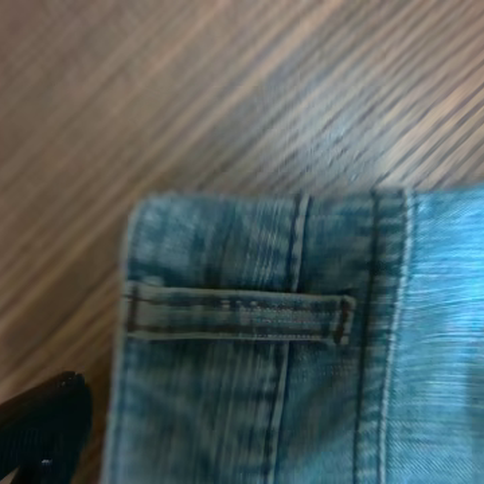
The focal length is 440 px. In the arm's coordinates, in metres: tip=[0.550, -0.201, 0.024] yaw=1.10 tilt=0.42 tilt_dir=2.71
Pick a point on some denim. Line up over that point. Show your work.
Denim: at (340, 321)
Where the gripper would land: (298, 371)
Gap right in the image ≈ 0.011 m
Gap up in the image ≈ 0.013 m
Image right, in the arm's axes = (cos(yaw), sin(yaw)) = (cos(1.10), sin(1.10)) = (0.454, 0.891)
Image up, in the arm's axes = (-sin(yaw), cos(yaw)) = (-0.891, 0.454)
Move = gap right × image right + gap up × image up = 0.011 × (0.454, 0.891) + 0.013 × (-0.891, 0.454) = (-0.007, 0.016) m
New position = tip + move = (0.550, -0.201) + (-0.007, 0.016) = (0.543, -0.185) m
Distance to move = √((-0.007)² + 0.016²) = 0.017 m
Lined up already (within 0.02 m)? 0.017 < 0.02, so yes
